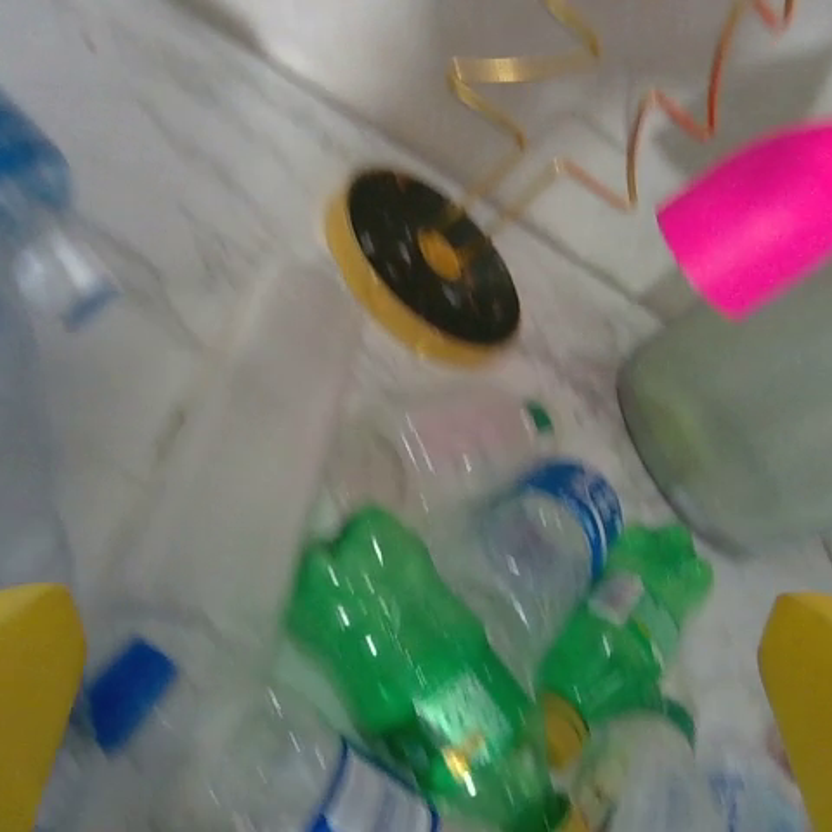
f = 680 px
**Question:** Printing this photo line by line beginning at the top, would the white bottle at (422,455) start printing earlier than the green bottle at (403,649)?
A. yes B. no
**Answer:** A

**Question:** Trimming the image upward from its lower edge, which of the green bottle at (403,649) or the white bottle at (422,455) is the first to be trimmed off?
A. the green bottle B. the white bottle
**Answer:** A

